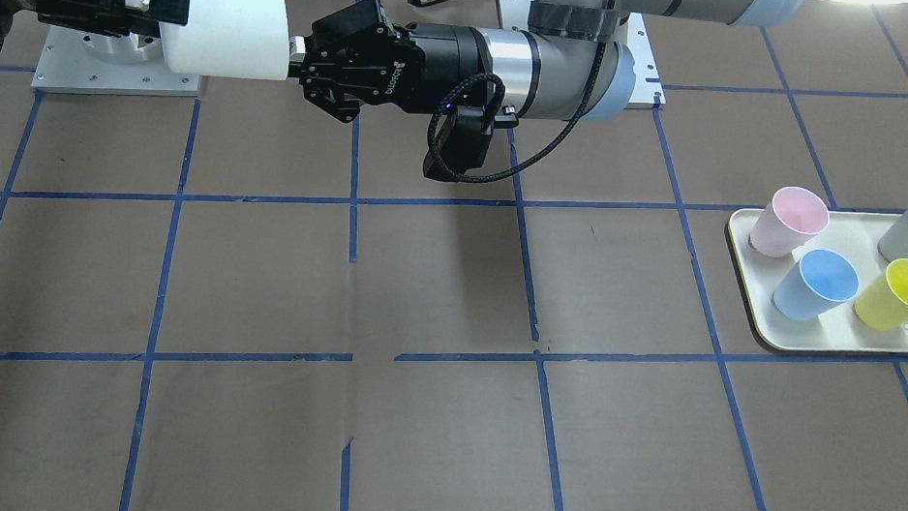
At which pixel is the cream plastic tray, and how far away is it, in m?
(839, 292), 0.869 m
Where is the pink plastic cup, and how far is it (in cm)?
(793, 215), 93.8 cm
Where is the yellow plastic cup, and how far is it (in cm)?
(905, 289), 88.4 cm
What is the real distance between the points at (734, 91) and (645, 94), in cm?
15.5
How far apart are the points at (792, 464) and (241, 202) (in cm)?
78.3
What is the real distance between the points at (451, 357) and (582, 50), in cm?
42.5
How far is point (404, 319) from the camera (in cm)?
88.3
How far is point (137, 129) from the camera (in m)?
1.019
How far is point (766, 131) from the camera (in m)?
1.078
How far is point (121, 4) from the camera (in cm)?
42.4
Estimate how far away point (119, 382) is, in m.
0.824
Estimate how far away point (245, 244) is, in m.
0.929
